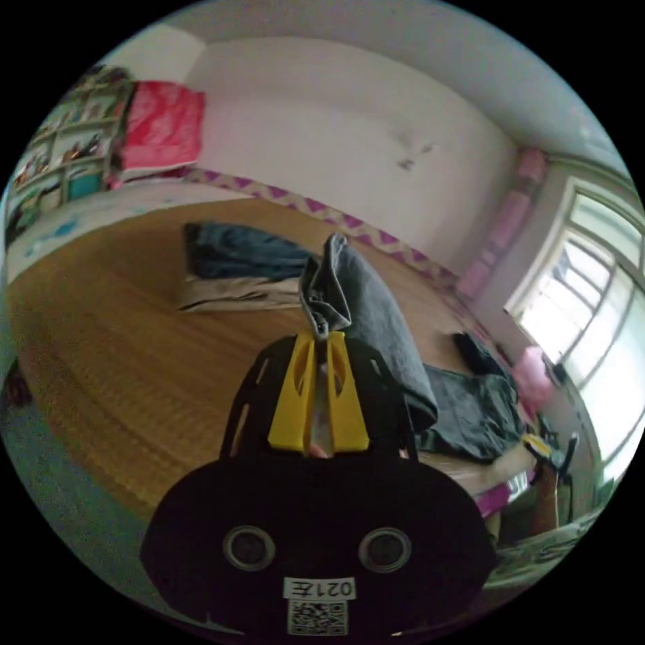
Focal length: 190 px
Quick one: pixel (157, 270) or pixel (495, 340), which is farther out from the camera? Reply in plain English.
It would be pixel (495, 340).
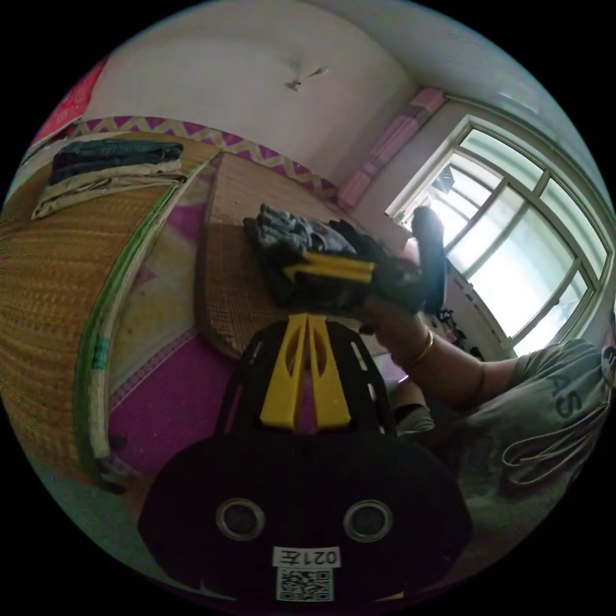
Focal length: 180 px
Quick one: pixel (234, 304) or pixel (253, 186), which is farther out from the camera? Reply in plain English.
It would be pixel (253, 186).
